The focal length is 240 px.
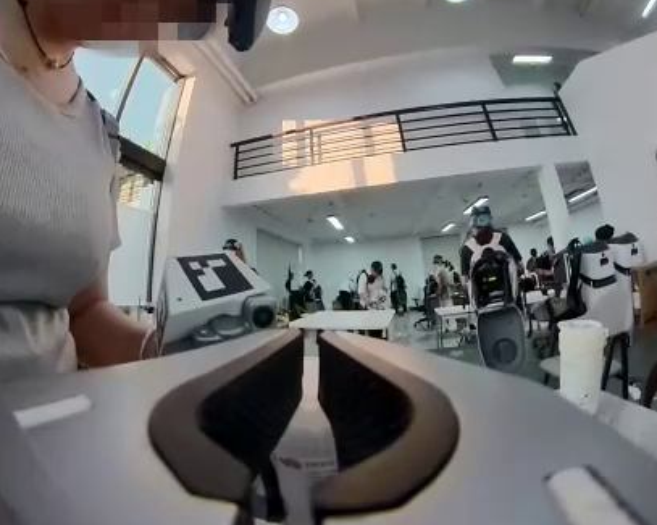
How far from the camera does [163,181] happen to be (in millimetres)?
2797

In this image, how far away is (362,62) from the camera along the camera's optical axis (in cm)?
344.8

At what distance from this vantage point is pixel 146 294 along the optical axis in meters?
2.708

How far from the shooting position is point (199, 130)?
10.250ft

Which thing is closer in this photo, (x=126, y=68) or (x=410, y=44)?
(x=126, y=68)

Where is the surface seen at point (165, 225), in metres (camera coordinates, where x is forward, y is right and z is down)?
(2.743, -2.095, -0.404)

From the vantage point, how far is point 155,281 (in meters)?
2.731

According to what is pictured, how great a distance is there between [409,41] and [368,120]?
1901mm

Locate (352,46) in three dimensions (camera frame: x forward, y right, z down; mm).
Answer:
(3470, 523, -4024)

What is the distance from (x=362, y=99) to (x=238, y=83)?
235.9 cm

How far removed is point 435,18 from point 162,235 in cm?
610.1

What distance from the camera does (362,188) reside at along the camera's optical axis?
3.397 m

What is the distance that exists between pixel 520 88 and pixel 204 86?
635.0 cm

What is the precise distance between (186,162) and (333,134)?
2392mm

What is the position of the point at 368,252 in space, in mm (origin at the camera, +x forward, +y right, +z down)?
(6557, 1085, -246)

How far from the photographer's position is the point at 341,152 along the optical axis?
369.6 cm

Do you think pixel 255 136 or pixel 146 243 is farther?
pixel 255 136

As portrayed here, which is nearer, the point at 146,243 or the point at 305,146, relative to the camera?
the point at 146,243

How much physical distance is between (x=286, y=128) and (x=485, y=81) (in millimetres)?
3708

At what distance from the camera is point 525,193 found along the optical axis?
4.441 meters

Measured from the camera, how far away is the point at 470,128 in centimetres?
319.6
